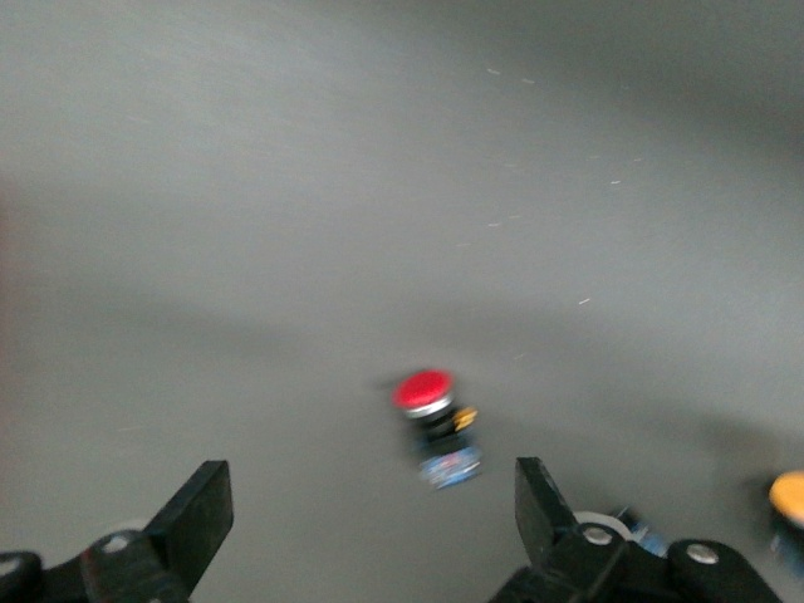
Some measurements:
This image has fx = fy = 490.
lateral correction for the red-capped button at 432,426 ... Right
the red-capped button at 432,426 distance from lens ... 0.339 meters
